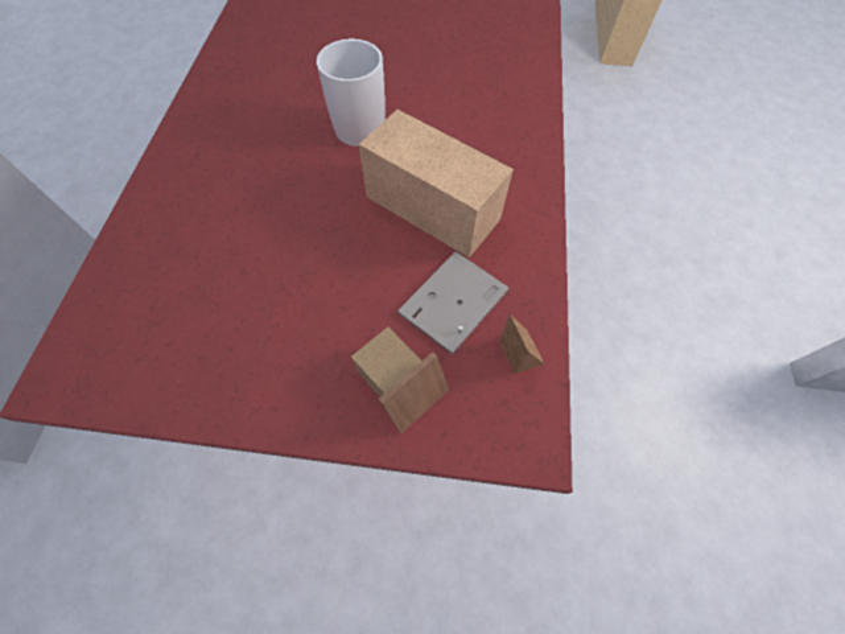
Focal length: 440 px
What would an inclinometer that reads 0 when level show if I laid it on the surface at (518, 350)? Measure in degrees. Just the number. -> 90
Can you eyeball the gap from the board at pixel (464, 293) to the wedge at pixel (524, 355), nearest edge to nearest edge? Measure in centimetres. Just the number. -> 4.0
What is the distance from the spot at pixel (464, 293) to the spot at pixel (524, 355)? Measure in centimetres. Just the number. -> 16.1
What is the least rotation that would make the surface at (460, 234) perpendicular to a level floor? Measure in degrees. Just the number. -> 0
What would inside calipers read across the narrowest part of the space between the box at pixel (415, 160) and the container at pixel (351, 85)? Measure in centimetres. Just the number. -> 7.2
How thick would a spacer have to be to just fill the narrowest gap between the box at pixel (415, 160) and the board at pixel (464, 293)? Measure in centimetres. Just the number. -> 0.8
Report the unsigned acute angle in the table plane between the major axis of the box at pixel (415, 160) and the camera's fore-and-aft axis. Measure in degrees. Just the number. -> 55
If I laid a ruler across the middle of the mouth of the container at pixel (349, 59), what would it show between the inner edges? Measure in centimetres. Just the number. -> 10.4
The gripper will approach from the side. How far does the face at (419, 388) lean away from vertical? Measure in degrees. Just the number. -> 21
